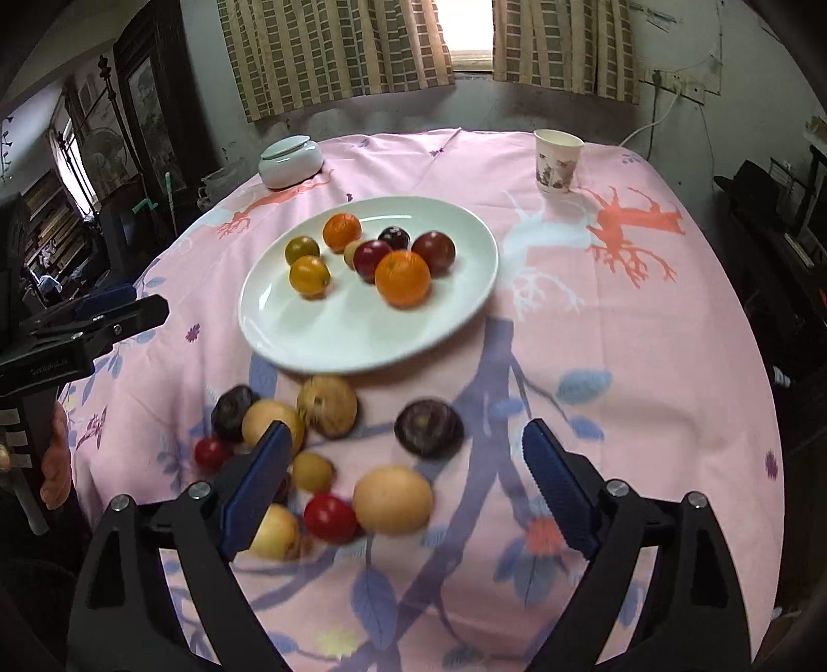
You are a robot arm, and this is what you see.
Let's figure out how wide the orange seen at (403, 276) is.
Approximately 5 centimeters
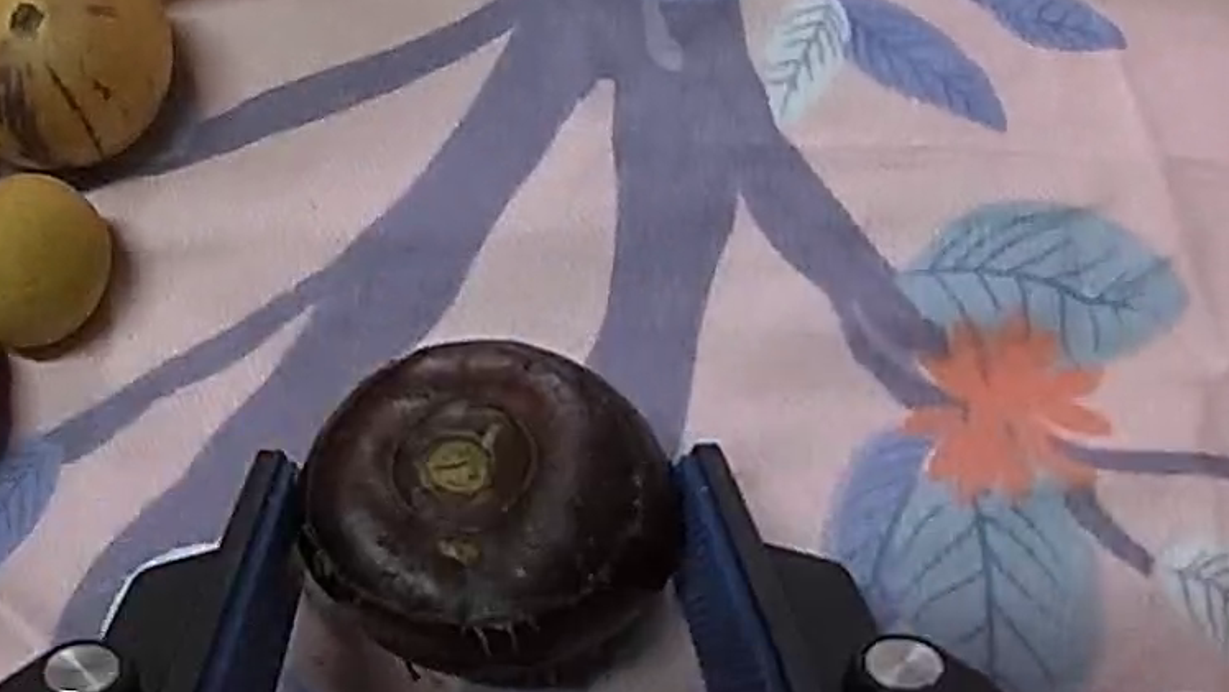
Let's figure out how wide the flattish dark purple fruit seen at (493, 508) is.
Approximately 4 centimeters
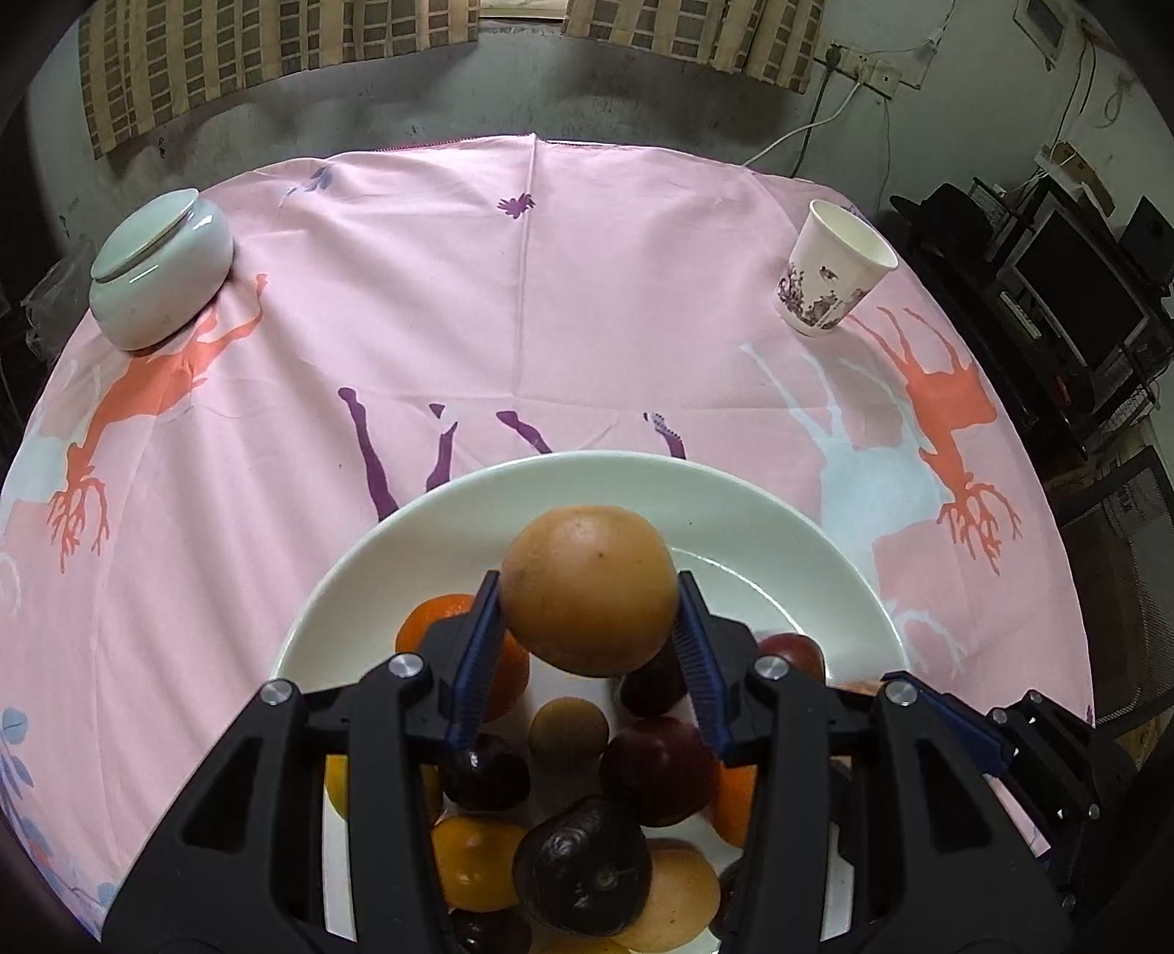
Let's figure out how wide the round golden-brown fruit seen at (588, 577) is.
Approximately 4 centimeters
